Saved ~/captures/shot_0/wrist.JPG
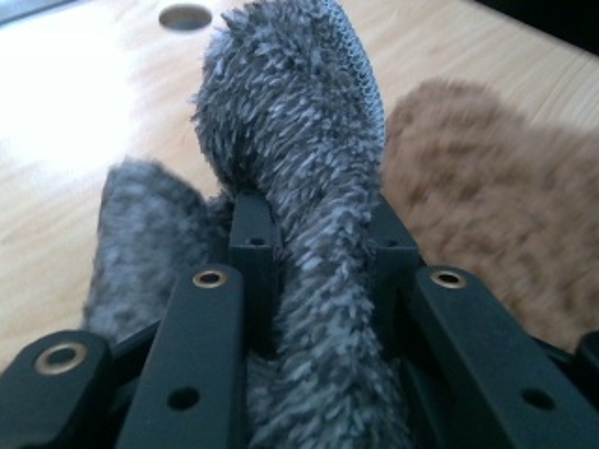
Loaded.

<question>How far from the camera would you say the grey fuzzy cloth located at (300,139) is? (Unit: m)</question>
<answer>0.096 m</answer>
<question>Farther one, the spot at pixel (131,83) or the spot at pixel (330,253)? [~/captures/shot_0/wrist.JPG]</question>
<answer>The spot at pixel (131,83)</answer>
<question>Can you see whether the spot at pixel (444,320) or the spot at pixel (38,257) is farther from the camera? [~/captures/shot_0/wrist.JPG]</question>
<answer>The spot at pixel (38,257)</answer>
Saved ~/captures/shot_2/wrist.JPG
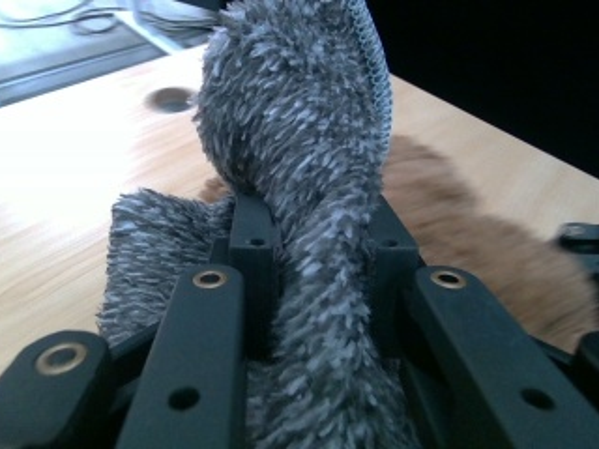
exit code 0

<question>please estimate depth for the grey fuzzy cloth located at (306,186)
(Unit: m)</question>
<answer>0.095 m</answer>
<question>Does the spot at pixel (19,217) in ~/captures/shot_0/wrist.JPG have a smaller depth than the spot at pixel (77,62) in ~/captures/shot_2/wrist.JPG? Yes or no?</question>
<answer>Yes</answer>
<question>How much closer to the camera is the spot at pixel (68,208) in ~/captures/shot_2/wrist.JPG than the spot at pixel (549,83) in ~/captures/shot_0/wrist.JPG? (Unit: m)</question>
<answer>0.057 m</answer>
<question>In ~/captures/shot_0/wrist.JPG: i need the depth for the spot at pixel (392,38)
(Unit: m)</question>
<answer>0.387 m</answer>
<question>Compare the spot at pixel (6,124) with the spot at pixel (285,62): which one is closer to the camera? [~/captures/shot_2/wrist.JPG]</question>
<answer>The spot at pixel (285,62)</answer>
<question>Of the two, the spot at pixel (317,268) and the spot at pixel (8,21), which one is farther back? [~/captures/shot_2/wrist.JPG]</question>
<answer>The spot at pixel (8,21)</answer>
